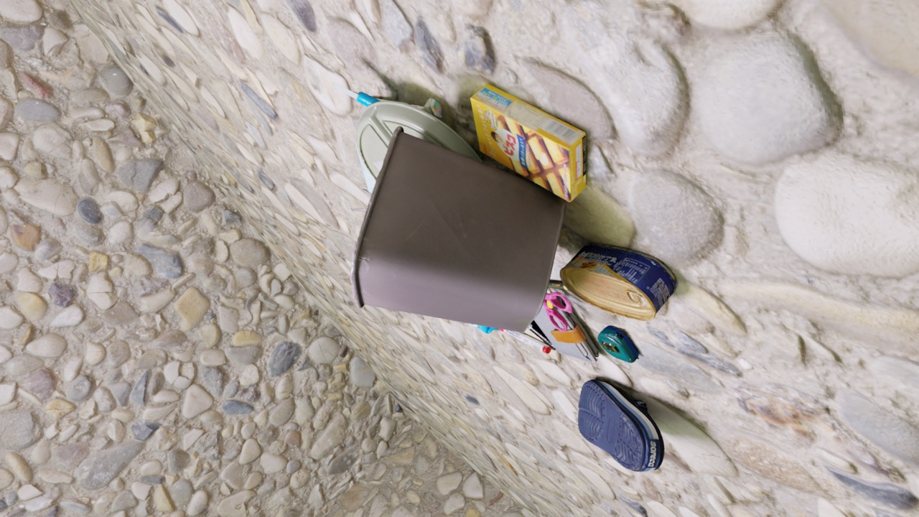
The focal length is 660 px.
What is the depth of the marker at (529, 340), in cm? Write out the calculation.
Edges: (500, 329), (548, 353)
True size parallel to the image plane ≈ 10.2 cm
Apparent size = √((548 − 500)² + (353 − 329)²) = 54 px
Depth = focal length × true size / apparent size = 660 × 10.2 / 54 = 124.7 cm
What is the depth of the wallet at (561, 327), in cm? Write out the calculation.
Edges: (553, 291), (594, 363)
True size parallel to the image plane ≈ 13.2 cm
Apparent size = √((594 − 553)² + (363 − 291)²) = 83 px
Depth = focal length × true size / apparent size = 660 × 13.2 / 83 = 105.0 cm
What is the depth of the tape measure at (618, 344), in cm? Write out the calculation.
Edges: (603, 329), (635, 361)
True size parallel to the image plane ≈ 6.6 cm
Apparent size = √((635 − 603)² + (361 − 329)²) = 45 px
Depth = focal length × true size / apparent size = 660 × 6.6 / 45 = 96.8 cm
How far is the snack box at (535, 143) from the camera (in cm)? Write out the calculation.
Edges: (471, 108), (585, 171)
True size parallel to the image plane ≈ 14.5 cm
Apparent size = √((585 − 471)² + (171 − 108)²) = 130 px
Depth = focal length × true size / apparent size = 660 × 14.5 / 130 = 73.6 cm
